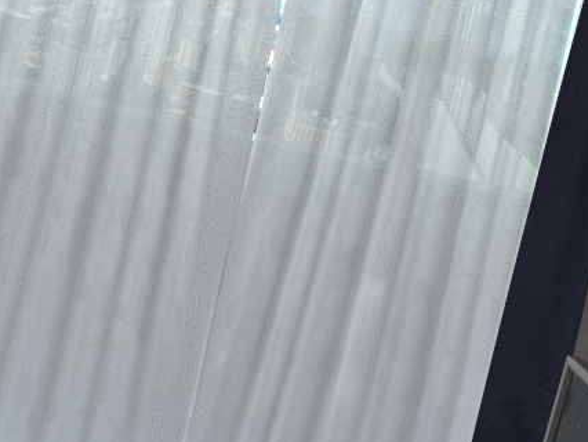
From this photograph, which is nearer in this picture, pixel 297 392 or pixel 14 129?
pixel 14 129

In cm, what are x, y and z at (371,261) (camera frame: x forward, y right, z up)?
(395, 25, -12)

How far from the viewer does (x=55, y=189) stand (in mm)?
3766

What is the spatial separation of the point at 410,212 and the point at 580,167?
0.57 meters

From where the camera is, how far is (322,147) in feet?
12.5

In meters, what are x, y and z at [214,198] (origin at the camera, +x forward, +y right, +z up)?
(3.83, -0.25, 0.07)

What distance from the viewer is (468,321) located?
3993 mm

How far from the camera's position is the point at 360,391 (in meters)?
3.99

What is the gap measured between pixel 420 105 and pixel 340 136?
27 centimetres

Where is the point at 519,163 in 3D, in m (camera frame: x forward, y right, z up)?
(3.96, 0.72, 0.19)

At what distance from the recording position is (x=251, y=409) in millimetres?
3983

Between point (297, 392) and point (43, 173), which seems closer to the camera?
point (43, 173)

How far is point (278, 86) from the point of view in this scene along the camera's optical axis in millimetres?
3780

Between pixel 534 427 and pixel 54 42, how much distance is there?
194cm

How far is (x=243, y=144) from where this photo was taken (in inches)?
150

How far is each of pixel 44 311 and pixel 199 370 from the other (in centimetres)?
51

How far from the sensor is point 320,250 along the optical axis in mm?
3887

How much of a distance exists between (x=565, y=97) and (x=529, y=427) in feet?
3.44

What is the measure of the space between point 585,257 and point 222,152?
1.20 metres

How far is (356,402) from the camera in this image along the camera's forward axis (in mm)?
3991
